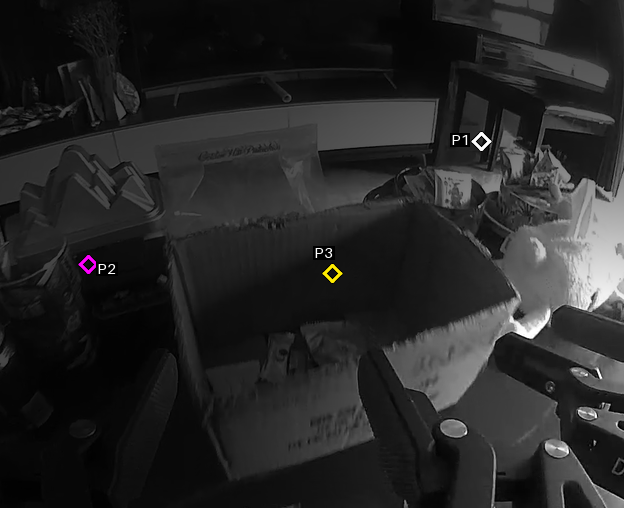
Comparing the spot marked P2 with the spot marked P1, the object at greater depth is the spot marked P1.
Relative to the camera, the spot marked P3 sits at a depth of 36.2 cm.
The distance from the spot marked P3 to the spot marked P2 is 26.8 cm.
